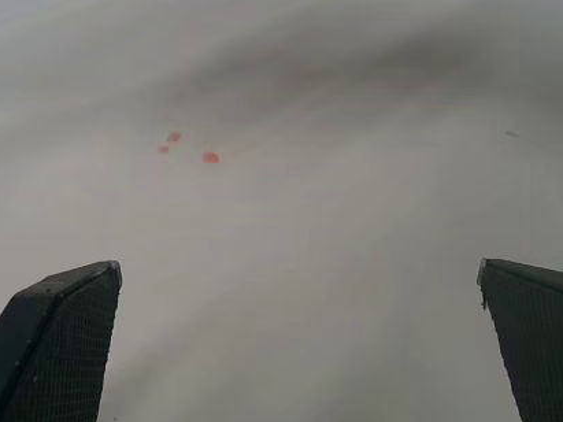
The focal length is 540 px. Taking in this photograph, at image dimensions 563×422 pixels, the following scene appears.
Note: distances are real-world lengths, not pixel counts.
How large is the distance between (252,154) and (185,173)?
3.1 centimetres

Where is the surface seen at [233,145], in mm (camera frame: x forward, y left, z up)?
(244, 22, 29)

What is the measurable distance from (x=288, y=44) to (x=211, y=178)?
115 mm

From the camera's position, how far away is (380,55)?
11.99 inches

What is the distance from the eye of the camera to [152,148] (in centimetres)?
24.0

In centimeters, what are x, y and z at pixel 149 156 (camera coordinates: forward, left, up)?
(23.5, 5.8, 2.4)

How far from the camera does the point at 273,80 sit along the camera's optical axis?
0.921ft

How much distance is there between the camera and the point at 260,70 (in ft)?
0.938

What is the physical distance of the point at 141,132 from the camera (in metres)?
0.247

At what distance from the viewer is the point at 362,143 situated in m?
0.250

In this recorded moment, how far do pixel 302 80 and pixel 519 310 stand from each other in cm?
21.1

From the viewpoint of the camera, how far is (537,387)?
0.085 m

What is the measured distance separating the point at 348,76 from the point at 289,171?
8.3cm

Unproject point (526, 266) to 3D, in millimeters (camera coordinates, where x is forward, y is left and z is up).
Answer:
(100, -44, -10)

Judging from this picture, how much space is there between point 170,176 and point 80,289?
5.90 inches

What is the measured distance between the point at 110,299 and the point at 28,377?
0.035 metres

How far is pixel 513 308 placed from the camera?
0.308ft

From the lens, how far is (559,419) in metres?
0.079
